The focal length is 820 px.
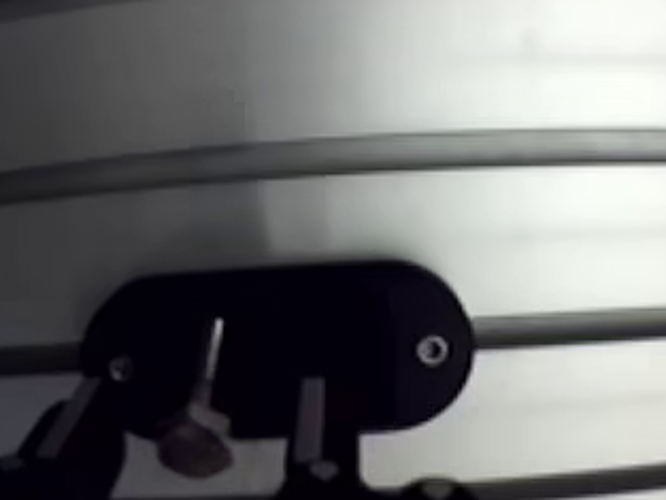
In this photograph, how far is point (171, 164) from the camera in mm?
215

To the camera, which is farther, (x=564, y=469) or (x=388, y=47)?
(x=564, y=469)

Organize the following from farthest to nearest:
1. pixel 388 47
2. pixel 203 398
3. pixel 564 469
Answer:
pixel 564 469, pixel 388 47, pixel 203 398

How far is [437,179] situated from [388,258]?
0.024 metres

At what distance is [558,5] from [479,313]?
8.5 centimetres

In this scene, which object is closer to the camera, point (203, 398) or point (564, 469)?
point (203, 398)

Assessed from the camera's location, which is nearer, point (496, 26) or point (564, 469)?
point (496, 26)

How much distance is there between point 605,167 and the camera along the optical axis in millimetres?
208

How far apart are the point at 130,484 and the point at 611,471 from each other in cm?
14.6

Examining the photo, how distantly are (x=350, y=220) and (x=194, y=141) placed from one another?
0.045 m

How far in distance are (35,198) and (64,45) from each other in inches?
1.69

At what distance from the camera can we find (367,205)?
0.211 m

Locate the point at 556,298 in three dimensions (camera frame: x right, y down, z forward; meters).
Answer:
(0.060, 0.013, 0.215)

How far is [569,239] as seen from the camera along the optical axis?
0.212 metres

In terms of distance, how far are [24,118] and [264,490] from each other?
4.93 inches

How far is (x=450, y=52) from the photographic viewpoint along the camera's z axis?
20.2 cm

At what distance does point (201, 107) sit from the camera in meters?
0.205

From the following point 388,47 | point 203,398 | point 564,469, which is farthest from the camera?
point 564,469

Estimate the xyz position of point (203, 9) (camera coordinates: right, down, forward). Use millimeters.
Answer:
(-33, -62, 200)

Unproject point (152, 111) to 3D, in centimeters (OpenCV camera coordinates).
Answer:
(-4.6, -3.6, 20.6)

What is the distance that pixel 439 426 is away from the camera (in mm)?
225

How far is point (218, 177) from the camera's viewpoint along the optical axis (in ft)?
0.700

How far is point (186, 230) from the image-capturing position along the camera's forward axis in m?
0.213
